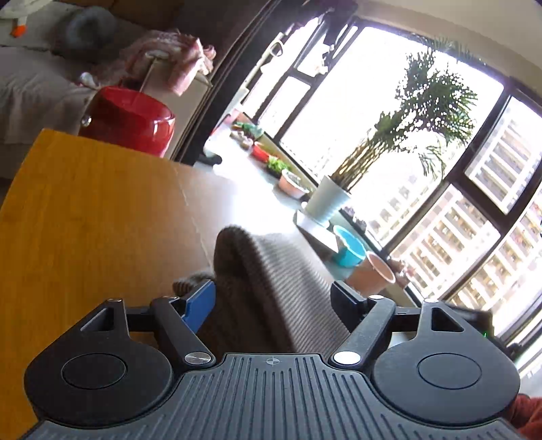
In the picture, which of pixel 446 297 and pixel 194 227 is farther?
pixel 446 297

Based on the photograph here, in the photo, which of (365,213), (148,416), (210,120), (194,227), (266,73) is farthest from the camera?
(266,73)

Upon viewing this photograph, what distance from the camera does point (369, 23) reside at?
226.1cm

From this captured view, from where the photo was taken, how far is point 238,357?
2.49 inches

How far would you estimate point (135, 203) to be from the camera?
0.31 metres

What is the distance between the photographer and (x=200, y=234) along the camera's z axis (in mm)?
345

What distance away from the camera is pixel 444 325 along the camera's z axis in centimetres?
7.3

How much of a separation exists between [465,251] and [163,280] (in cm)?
216.6

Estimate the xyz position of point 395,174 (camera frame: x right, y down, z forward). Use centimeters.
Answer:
(112.1, -44.9, 207.7)

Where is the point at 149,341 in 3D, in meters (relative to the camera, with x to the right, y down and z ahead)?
(-0.099, 0.095, 0.171)

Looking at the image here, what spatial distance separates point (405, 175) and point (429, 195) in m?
0.30

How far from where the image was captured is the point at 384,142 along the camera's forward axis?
6.255 ft

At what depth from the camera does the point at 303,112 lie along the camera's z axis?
117.64 inches

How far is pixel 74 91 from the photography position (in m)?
0.56

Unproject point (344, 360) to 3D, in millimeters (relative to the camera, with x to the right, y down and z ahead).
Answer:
(20, 38, 61)

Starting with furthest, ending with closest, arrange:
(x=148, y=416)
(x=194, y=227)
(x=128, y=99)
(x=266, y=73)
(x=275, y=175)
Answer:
1. (x=266, y=73)
2. (x=275, y=175)
3. (x=128, y=99)
4. (x=194, y=227)
5. (x=148, y=416)

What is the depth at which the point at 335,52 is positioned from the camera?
103.06 inches

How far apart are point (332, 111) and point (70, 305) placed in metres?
3.00

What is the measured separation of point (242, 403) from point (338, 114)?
2968mm

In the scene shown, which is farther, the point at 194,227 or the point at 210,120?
the point at 210,120

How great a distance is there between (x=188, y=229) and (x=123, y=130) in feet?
1.10

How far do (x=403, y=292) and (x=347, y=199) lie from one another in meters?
0.92

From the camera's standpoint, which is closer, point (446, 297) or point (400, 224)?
point (446, 297)
